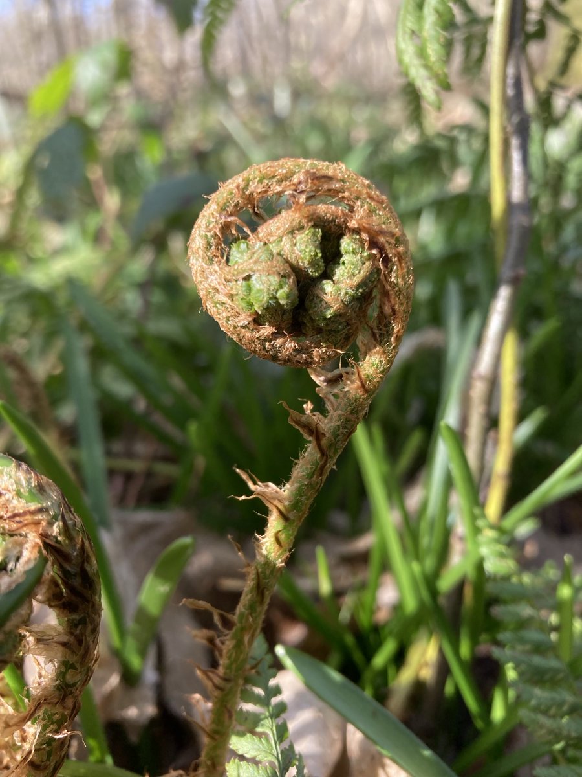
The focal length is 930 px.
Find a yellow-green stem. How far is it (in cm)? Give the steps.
Location: (505, 427)
Edges: (496, 522), (513, 326)
Apparent size = √((513 − 496)² + (522 − 326)²) = 197 px
True size ≈ 5.3 cm
Distance = focal length × true size ÷ apparent size = 930 × 5.3 ÷ 197 = 25.0 cm
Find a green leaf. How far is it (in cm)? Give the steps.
Location: (86, 424)
Edges: (63, 318), (104, 525)
Apparent size = √((104 − 63)² + (525 − 318)²) = 211 px
True size ≈ 6.6 cm
Distance = focal length × true size ÷ apparent size = 930 × 6.6 ÷ 211 = 29.1 cm
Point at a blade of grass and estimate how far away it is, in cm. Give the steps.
Location: (438, 448)
Edges: (428, 574), (474, 313)
Apparent size = √((474 − 428)² + (574 − 313)²) = 265 px
True size ≈ 8.2 cm
Distance = focal length × true size ÷ apparent size = 930 × 8.2 ÷ 265 = 28.8 cm
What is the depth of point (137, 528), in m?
0.315
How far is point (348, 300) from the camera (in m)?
0.174
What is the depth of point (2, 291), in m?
0.351
